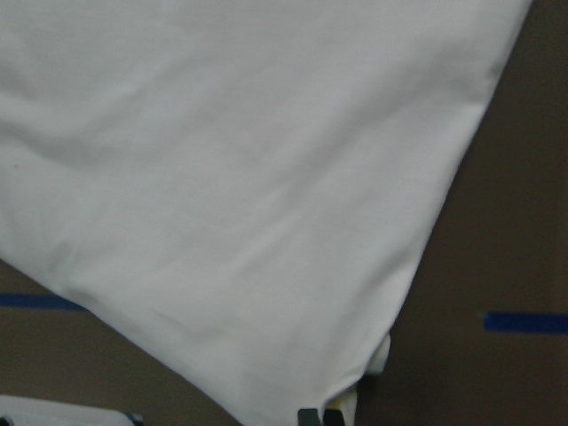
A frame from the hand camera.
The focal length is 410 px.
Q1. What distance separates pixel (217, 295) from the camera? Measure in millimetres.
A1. 213 millimetres

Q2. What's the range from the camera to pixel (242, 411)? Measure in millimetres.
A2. 204 millimetres

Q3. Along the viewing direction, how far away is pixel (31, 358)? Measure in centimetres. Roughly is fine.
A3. 27 centimetres

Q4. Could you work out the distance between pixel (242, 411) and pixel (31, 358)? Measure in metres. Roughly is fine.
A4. 0.16 metres

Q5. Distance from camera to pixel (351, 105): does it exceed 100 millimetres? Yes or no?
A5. Yes

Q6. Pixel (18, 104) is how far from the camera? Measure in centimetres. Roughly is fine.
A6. 23 centimetres

